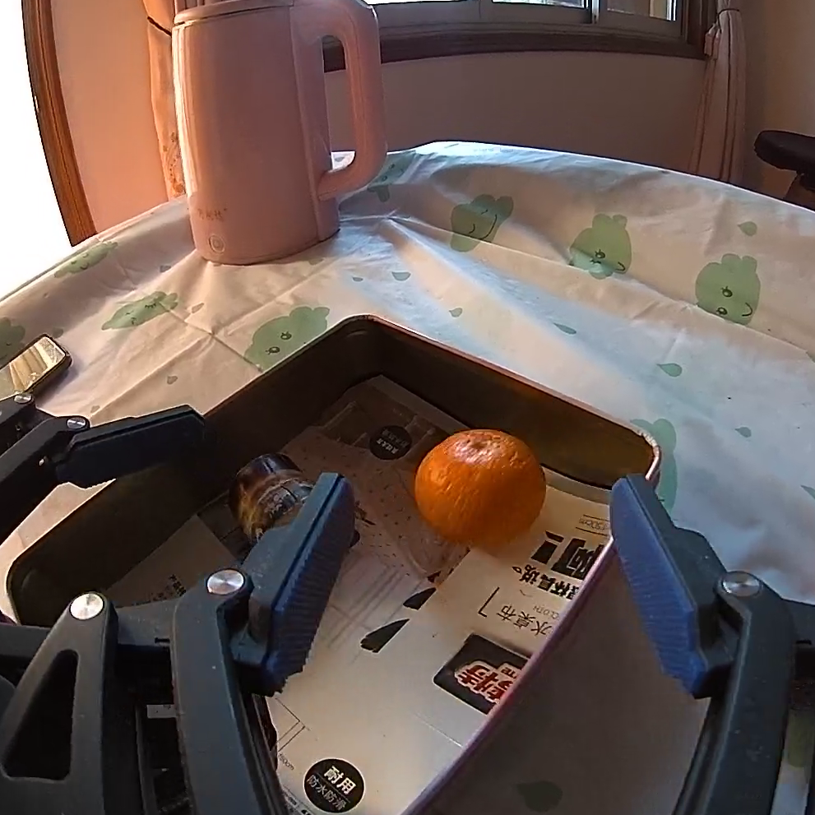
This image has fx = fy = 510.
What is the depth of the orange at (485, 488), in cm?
17.7
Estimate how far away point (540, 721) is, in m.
0.13
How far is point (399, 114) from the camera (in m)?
1.15
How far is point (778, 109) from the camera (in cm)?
188.1
